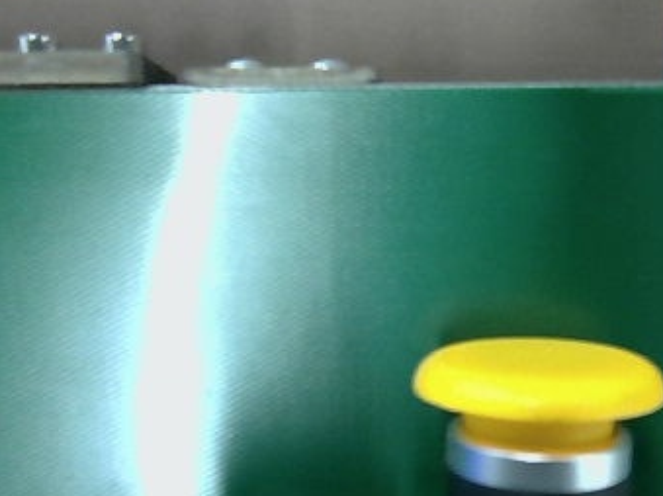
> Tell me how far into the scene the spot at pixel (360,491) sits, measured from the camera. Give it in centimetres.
Around 16.4 cm.
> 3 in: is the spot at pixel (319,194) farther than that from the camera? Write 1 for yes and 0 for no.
1
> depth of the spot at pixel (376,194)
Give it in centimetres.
Looks like 16.1 cm.
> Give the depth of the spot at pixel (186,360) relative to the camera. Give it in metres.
About 0.165 m from the camera.
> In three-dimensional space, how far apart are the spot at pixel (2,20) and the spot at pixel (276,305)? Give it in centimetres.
Around 11.9 cm, point to point.
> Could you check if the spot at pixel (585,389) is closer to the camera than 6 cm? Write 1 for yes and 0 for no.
0
